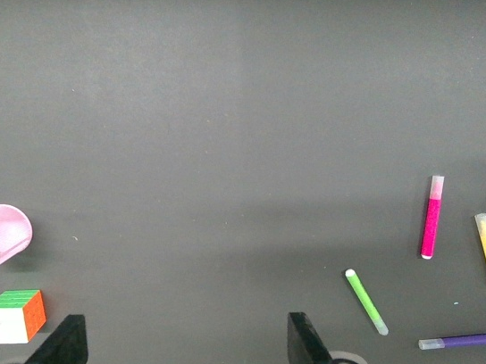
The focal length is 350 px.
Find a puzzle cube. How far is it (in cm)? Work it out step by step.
Pixel: (13, 314)
Endpoints: (12, 290), (17, 343)
Span in pixels = √((17 - 12)² + (343 - 290)²) = 53 px
Physical span ≈ 8.5 cm
Distance from the camera = focal length × physical span / span in pixels = 350 × 8.5 / 53 = 56.1 cm
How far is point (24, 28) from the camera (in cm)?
48.2
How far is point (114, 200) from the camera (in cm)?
53.4
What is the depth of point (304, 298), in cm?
56.6
